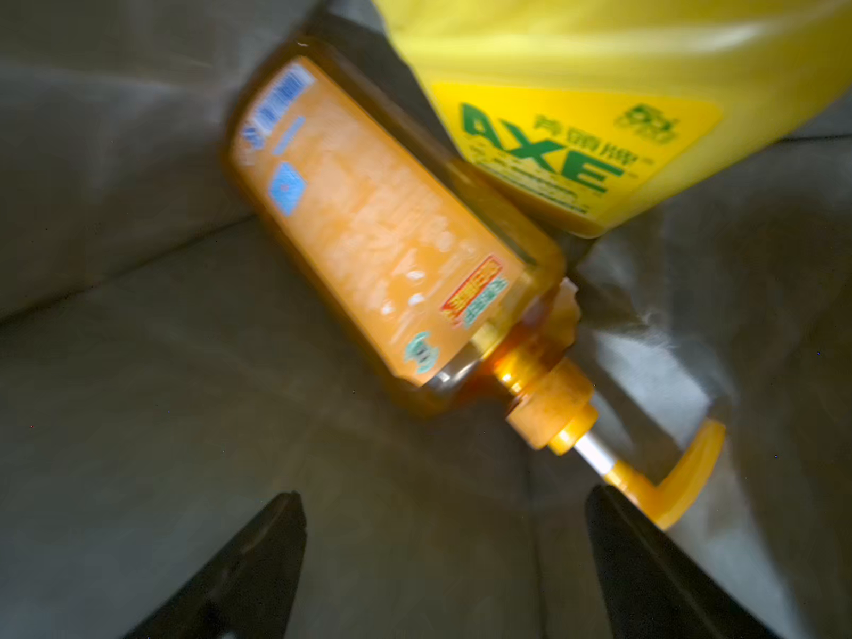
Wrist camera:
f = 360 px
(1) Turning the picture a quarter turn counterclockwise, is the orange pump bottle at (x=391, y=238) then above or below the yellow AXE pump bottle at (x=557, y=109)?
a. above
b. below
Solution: b
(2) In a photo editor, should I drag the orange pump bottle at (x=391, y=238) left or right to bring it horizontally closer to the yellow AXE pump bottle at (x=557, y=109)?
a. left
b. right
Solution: b
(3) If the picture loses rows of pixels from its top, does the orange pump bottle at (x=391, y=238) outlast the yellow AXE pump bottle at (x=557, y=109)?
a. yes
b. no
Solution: a
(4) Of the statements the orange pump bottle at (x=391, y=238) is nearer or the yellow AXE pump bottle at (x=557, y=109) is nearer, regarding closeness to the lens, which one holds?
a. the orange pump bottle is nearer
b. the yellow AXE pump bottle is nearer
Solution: b
